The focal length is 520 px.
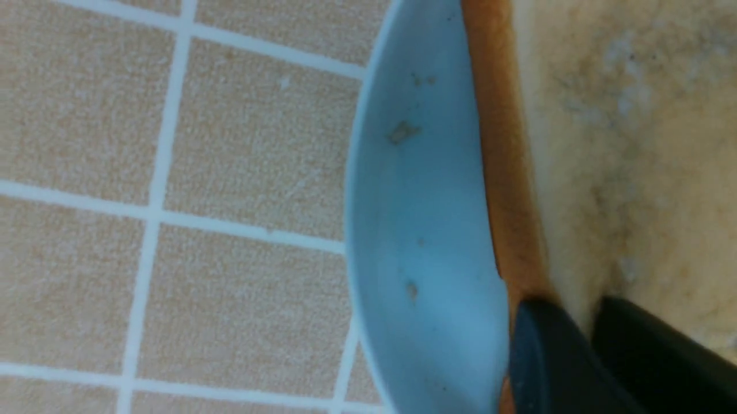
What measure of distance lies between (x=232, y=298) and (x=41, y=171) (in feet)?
0.15

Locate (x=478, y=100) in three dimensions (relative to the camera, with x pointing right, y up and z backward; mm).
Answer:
(21, 22, -103)

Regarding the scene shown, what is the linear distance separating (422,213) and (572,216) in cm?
2.9

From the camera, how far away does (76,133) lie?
0.10 metres

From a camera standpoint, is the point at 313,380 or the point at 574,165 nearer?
the point at 574,165

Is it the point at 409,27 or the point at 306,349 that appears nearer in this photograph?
the point at 409,27

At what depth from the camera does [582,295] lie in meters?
0.10

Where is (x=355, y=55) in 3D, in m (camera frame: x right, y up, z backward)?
(-0.004, 0.034, -0.112)

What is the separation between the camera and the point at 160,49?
0.10 metres

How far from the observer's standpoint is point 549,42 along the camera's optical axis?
9.6 centimetres

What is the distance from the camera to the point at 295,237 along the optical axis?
0.384ft

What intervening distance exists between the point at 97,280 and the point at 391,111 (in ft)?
0.23

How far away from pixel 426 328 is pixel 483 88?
0.05 m

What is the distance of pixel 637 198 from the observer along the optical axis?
0.350 ft

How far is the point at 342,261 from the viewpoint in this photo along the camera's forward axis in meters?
0.12

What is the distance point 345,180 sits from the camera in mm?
116

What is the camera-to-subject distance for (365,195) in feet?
0.34

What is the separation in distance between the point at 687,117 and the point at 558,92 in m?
0.03

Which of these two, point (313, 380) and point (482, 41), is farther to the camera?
point (313, 380)

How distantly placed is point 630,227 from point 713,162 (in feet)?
0.08

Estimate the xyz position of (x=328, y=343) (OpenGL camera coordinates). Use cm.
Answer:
(-1.0, -3.1, -12.4)
